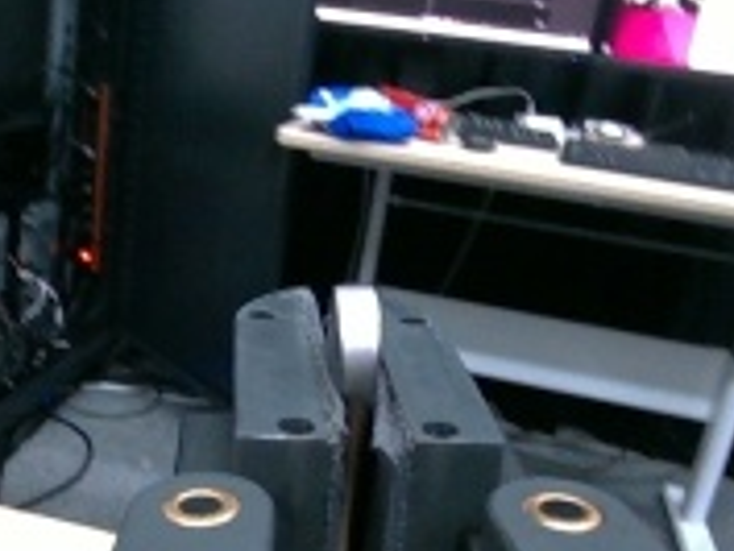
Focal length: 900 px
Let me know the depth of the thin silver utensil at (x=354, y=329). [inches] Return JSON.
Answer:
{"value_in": 3.8}
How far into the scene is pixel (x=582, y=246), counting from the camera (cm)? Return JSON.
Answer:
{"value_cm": 190.4}
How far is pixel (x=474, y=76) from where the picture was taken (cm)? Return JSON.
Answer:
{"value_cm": 191.8}
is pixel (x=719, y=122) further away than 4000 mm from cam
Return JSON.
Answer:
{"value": false}
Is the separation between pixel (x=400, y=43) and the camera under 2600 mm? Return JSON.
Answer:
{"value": true}
